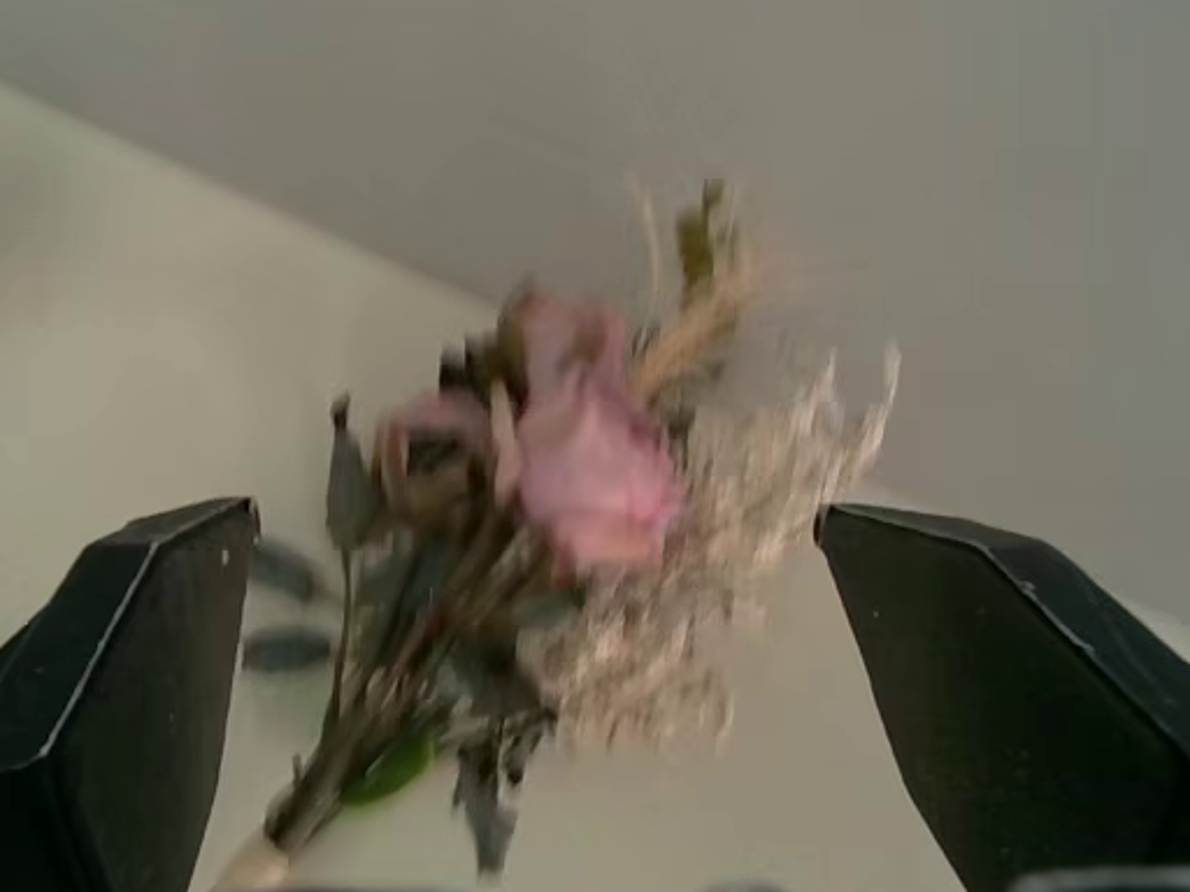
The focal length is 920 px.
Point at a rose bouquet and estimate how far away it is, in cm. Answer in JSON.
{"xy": [554, 526], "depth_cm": 21.3}
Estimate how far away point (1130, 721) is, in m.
0.061
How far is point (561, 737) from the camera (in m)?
0.260
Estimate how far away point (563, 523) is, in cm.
21.2
